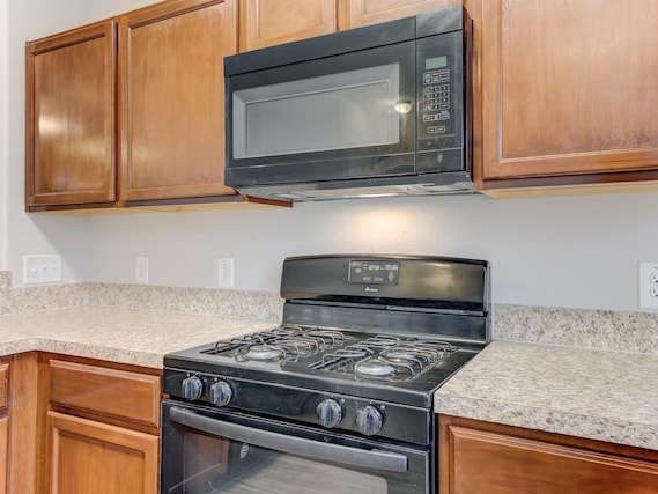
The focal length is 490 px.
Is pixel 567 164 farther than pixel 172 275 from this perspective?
No

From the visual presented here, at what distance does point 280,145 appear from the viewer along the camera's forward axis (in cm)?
146

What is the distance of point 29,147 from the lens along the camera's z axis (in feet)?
6.86

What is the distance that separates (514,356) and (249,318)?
1034 millimetres

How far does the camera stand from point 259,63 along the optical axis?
1472 millimetres

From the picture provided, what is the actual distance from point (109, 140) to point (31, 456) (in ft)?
3.64

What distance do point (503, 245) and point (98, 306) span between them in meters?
1.84

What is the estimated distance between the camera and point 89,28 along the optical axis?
75.2 inches

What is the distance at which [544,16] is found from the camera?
116 centimetres

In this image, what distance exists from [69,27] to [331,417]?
2240 mm

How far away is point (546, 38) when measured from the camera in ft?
3.79

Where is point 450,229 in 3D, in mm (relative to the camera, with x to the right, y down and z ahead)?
(391, -56, 1563)

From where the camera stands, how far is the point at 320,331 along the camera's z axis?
1624 mm

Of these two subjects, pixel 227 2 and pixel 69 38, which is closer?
pixel 227 2

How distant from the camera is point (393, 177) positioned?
1292mm

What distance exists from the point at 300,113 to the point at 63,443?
4.09ft

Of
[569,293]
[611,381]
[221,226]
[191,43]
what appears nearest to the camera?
[611,381]

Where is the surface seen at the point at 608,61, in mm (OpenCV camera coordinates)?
(633, -418, 1090)

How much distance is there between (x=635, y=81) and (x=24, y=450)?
1.98 metres

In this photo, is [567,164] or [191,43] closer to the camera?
[567,164]

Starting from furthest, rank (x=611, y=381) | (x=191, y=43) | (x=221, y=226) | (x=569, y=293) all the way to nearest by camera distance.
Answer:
(x=221, y=226), (x=191, y=43), (x=569, y=293), (x=611, y=381)

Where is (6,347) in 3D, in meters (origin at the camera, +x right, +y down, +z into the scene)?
(-0.96, 0.30, 1.49)

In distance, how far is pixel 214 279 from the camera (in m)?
2.03
